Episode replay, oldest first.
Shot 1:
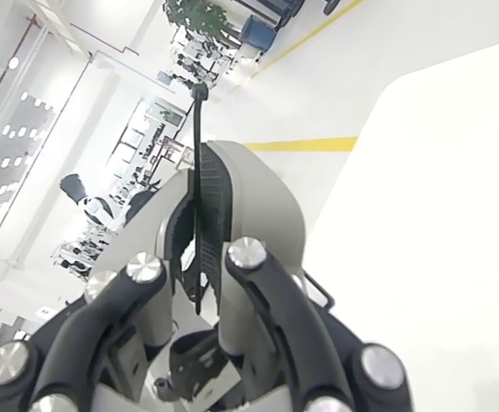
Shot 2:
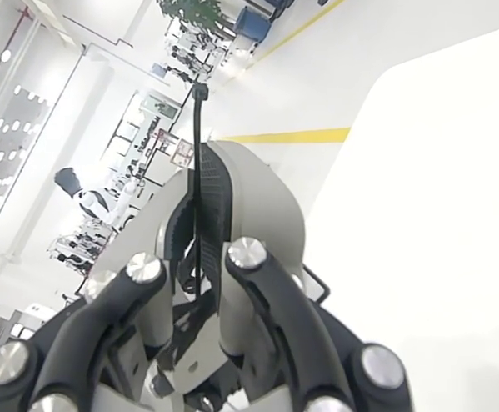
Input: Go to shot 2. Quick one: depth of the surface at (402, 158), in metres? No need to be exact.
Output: Looks like 0.6 m.
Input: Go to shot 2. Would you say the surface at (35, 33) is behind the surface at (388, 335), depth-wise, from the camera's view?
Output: yes
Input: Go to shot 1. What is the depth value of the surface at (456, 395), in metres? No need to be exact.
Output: Somewhere near 0.4 m.
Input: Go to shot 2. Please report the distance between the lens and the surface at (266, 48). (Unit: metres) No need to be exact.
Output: Roughly 5.1 m.
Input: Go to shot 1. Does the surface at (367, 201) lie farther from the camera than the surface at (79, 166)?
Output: no
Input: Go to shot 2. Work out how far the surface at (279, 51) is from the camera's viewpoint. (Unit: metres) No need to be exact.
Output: It's 4.5 m away.
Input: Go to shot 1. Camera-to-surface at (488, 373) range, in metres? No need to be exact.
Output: Depth: 0.4 m.
